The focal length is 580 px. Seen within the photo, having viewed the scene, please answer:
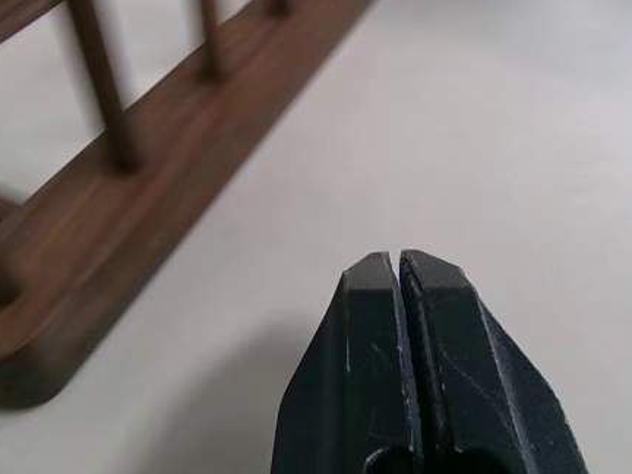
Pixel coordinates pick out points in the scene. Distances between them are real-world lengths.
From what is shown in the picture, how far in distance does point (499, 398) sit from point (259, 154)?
0.12m

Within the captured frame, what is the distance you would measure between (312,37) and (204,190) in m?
0.06

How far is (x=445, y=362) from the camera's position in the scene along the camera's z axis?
67 mm

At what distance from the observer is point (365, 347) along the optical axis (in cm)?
6.8

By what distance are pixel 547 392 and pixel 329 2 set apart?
5.98 inches

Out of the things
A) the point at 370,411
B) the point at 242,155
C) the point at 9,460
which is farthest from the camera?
the point at 242,155

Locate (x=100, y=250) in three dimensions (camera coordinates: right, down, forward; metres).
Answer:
(-0.043, 0.003, 0.117)

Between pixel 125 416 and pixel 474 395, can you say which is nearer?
pixel 474 395

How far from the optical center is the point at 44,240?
0.12m

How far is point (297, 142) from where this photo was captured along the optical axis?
0.17 m

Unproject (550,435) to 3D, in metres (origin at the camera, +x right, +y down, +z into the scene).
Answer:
(0.025, 0.021, 0.062)

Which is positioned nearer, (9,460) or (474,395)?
(474,395)

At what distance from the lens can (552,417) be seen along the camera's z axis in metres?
0.06

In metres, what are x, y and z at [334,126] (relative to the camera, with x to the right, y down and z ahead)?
(0.006, -0.033, 0.172)

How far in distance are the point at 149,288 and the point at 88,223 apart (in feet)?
0.07

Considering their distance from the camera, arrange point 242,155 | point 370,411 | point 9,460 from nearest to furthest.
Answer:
point 370,411
point 9,460
point 242,155

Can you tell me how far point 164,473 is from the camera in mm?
106

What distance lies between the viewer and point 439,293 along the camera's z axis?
3.03 inches

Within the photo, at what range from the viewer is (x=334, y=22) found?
18.9cm

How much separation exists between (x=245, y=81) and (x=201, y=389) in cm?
8.2

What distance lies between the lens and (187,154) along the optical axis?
13.6 cm

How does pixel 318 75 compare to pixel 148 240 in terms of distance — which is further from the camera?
pixel 318 75

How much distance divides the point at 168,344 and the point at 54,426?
0.03 meters
